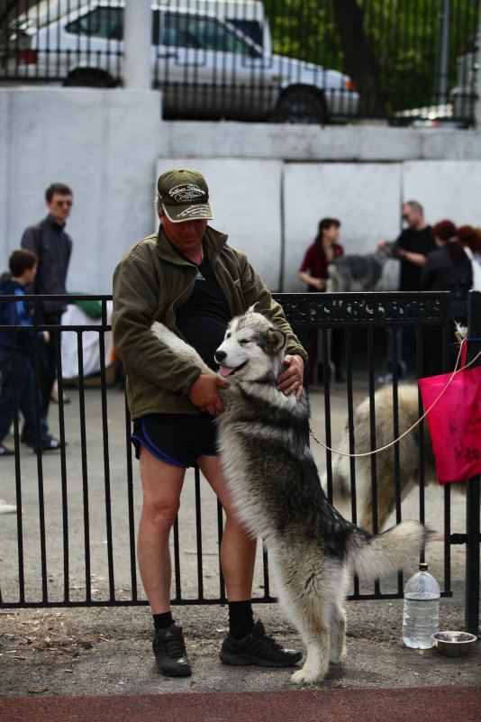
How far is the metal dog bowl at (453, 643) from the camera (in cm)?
806.0
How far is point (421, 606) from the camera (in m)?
8.265
